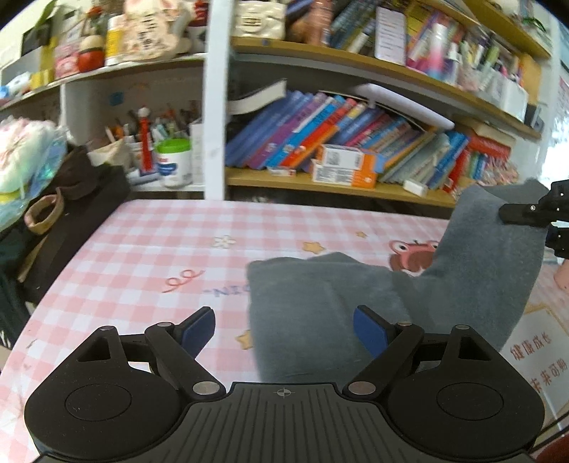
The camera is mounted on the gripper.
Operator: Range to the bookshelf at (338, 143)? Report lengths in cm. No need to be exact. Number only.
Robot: 57
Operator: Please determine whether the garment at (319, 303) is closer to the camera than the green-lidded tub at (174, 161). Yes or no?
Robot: Yes.
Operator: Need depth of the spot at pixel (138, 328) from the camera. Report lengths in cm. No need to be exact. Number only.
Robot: 25
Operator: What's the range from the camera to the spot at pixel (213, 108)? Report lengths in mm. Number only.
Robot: 427
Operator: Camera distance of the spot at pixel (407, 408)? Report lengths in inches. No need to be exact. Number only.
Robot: 2
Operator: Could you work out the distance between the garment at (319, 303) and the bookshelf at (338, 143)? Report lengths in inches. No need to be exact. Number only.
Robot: 18
